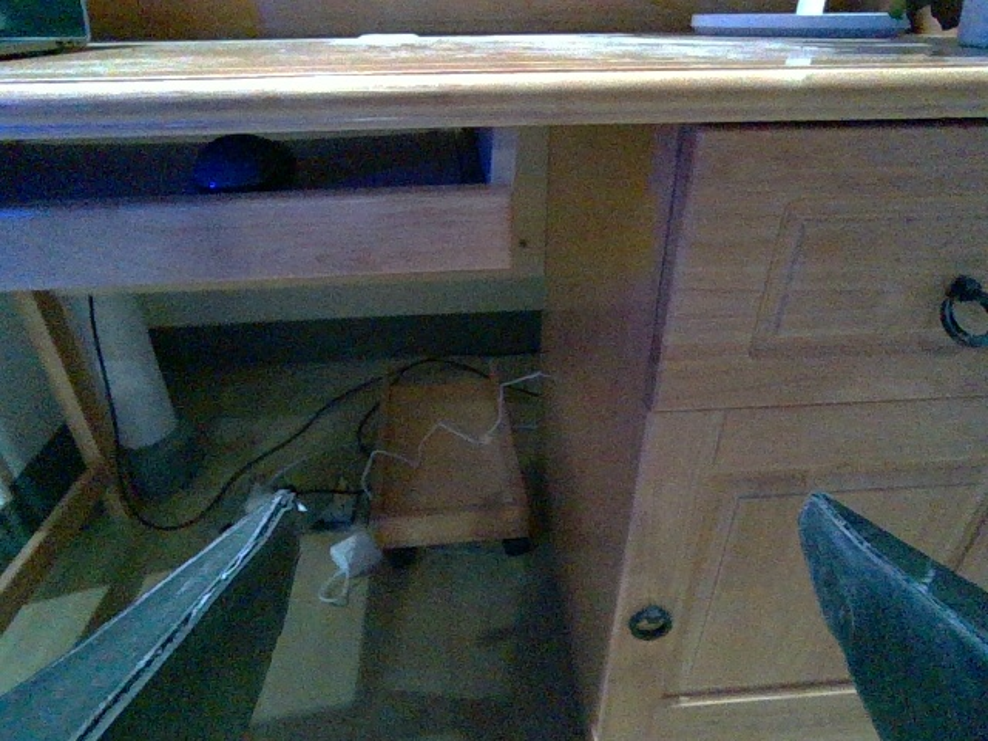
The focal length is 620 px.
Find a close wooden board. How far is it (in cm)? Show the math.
Position in the image: (303, 235)
Edges: (253, 195), (257, 283)
Apparent size = √((257 − 253)² + (283 − 195)²) = 88 px
Real size ≈ 4.9 cm
Distance = focal length × real size / apparent size = 620 × 4.9 / 88 = 34.5 cm
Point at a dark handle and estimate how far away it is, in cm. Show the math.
Position in the image: (650, 624)
Edges: (631, 633), (669, 614)
Apparent size = √((669 − 631)² + (633 − 614)²) = 42 px
Real size ≈ 4.0 cm
Distance = focal length × real size / apparent size = 620 × 4.0 / 42 = 59.0 cm
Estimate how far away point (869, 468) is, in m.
0.498
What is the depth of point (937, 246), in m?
0.391
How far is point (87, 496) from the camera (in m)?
1.126
